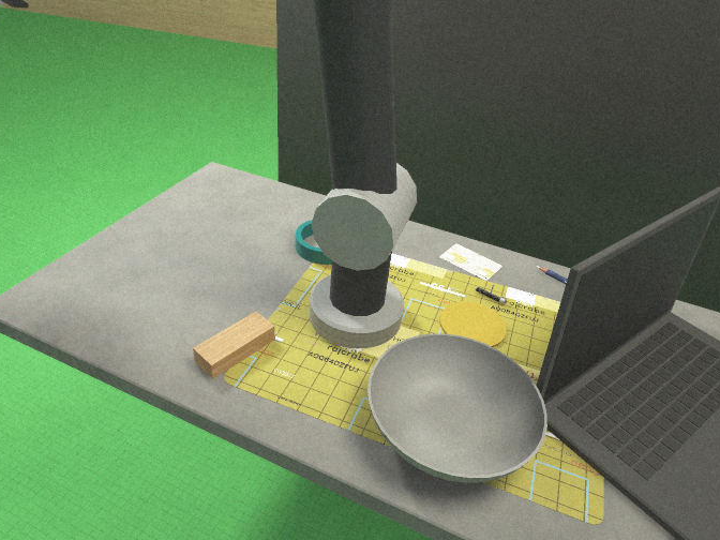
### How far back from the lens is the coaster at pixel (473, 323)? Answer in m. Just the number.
0.731

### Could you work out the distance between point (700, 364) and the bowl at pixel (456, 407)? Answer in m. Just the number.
0.335

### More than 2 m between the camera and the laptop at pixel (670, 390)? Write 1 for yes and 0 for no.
0

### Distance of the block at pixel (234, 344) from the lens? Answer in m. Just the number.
0.633

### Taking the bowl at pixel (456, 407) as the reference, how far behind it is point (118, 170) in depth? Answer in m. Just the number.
1.698

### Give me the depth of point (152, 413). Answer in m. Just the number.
1.345

